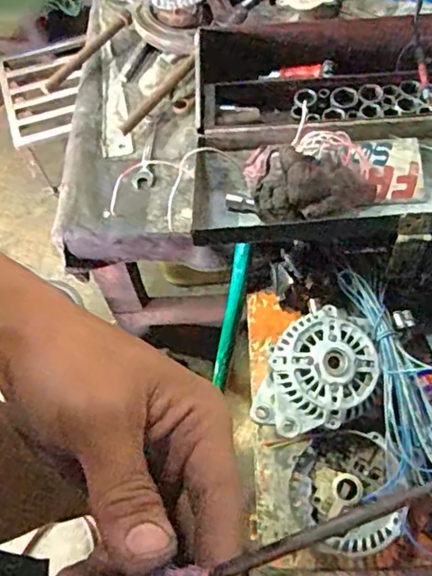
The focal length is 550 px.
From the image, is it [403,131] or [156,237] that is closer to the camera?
[403,131]

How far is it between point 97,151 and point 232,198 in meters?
0.303

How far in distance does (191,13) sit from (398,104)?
0.408m

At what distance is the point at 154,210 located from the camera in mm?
847

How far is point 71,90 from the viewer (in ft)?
4.707

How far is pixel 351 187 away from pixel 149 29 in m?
0.542

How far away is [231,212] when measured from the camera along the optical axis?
2.429 feet

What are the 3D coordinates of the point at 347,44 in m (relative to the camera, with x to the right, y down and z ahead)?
(0.204, -0.379, 0.828)

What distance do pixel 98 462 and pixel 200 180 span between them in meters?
0.593

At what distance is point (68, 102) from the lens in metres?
1.442

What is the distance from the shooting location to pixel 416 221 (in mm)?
613

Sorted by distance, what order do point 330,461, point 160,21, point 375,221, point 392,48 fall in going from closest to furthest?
point 375,221
point 330,461
point 392,48
point 160,21

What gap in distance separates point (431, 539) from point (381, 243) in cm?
37.2

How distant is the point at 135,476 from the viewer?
0.211 meters

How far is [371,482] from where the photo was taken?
0.679m

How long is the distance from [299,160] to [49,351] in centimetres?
49.8

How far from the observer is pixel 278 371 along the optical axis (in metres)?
0.671

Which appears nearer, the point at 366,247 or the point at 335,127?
the point at 366,247

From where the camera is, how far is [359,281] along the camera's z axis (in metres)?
0.718

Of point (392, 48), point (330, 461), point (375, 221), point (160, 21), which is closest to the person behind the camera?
point (375, 221)

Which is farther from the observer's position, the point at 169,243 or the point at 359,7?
the point at 359,7

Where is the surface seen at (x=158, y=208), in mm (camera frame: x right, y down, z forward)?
(-85, -124, 847)

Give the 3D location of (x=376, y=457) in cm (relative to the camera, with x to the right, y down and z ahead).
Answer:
(19.9, 20.6, 68.1)
